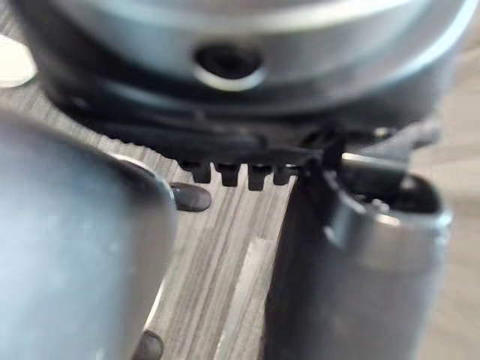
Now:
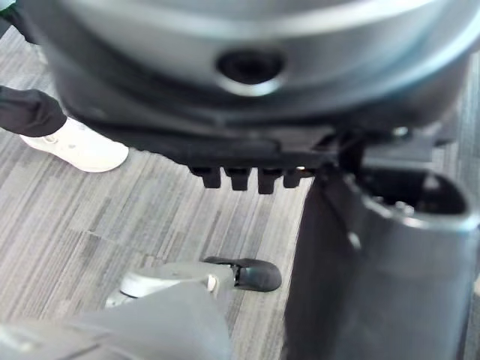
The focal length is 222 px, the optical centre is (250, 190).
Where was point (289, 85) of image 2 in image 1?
moved
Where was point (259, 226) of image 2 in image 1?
hidden
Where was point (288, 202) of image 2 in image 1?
hidden
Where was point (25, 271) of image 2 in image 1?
out of view
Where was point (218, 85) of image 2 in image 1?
moved
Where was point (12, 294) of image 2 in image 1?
out of view
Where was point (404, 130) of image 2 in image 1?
moved
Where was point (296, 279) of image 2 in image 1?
on the gripper
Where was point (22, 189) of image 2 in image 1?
out of view
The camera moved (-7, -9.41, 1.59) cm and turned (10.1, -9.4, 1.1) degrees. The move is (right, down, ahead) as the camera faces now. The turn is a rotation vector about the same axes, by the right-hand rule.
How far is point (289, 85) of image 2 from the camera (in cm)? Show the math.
Same point in image 1: it moved, so can't triangulate
Depth ≈ 4.5 cm
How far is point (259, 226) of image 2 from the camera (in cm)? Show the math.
Same point in image 1: hidden, so can't triangulate
Depth ≈ 55.8 cm
